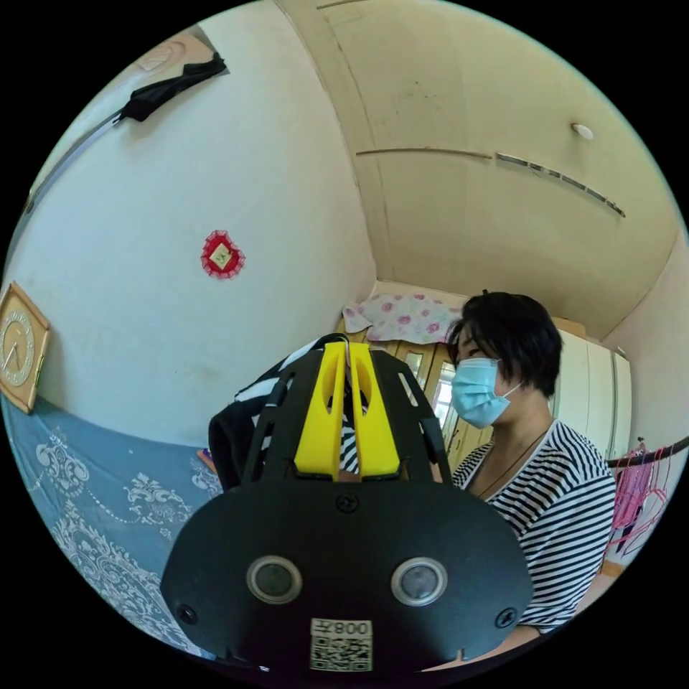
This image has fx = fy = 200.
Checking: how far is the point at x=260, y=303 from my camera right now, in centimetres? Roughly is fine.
About 206 cm from the camera.
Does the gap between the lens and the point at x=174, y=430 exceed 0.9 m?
yes
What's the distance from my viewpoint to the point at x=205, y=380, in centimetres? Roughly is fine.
Roughly 166 cm from the viewpoint.
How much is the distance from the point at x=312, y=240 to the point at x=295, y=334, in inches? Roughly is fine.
About 51 in, straight-line.
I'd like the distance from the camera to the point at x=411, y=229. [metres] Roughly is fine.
I'd say 2.99 m.
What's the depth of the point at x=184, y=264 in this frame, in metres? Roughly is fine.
1.20 m.
